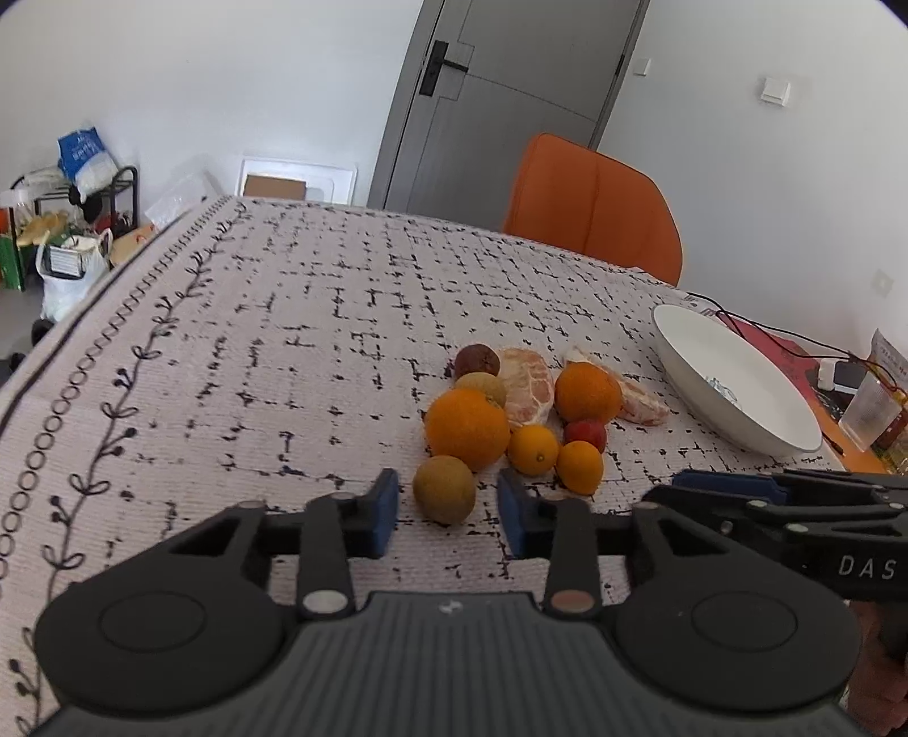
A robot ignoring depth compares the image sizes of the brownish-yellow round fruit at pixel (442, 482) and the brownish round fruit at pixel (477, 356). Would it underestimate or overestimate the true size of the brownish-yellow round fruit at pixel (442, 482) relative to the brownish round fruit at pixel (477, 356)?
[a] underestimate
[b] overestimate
b
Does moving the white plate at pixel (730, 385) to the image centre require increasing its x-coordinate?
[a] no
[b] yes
a
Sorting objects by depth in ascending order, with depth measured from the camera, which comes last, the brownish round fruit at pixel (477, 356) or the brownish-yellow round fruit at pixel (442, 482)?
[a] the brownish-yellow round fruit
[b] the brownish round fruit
b
